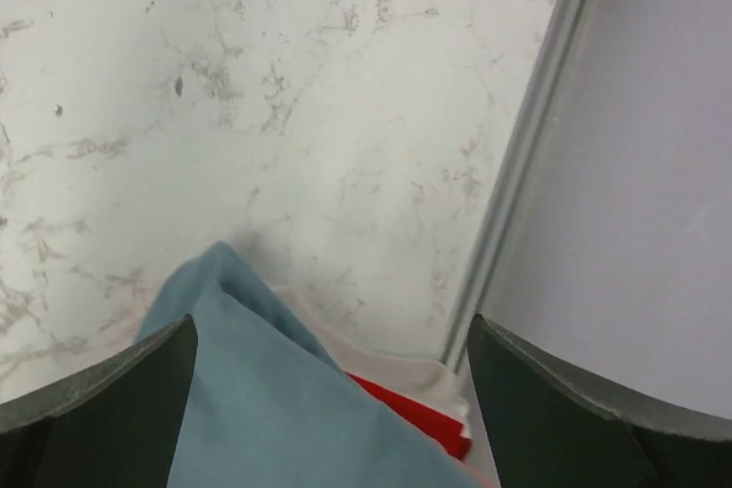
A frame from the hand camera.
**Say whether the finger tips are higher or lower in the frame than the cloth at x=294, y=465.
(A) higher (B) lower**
(A)

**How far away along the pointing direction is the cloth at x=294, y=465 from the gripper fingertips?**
0.8 cm

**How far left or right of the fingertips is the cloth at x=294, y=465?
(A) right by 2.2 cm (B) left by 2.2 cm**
(B)

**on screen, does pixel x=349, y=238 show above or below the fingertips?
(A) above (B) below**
(A)

